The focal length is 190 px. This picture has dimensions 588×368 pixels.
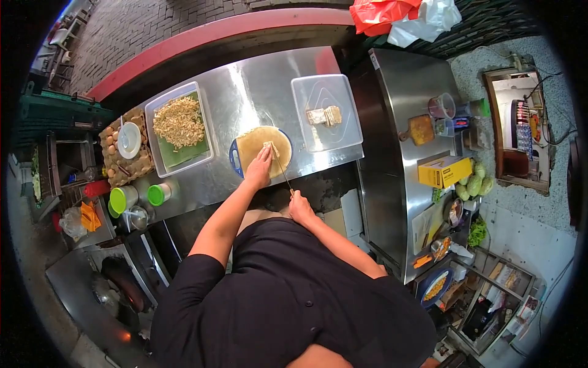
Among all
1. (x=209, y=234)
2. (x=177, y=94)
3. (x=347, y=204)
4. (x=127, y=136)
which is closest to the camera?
(x=209, y=234)

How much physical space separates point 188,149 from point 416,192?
116.8 centimetres

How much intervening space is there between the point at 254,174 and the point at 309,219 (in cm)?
24.5

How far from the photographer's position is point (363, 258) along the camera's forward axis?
47.4 cm

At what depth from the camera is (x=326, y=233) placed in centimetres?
54.8

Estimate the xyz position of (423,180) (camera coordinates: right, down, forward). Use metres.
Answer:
(0.697, -0.017, 0.857)

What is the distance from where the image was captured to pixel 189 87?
671 mm

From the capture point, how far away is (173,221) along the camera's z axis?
1.299 metres

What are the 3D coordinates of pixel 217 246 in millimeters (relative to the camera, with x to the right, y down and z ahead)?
(-169, 137, 368)

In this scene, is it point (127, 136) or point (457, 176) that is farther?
point (457, 176)

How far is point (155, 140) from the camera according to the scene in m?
0.662

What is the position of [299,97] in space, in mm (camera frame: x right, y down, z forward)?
(18, -373, 758)

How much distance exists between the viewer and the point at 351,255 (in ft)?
1.563

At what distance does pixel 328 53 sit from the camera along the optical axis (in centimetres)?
78.0

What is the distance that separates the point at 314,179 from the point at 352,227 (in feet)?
2.021

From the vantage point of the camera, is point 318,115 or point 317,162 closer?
point 318,115

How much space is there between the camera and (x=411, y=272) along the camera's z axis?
101.5 centimetres

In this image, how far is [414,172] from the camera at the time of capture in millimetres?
882

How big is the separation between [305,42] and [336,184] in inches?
46.57

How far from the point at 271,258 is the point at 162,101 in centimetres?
81.6

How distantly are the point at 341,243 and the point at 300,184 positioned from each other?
1087mm

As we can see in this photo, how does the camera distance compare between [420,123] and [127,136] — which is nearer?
[127,136]

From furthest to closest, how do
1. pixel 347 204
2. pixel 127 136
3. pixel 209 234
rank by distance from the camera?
pixel 347 204 → pixel 127 136 → pixel 209 234
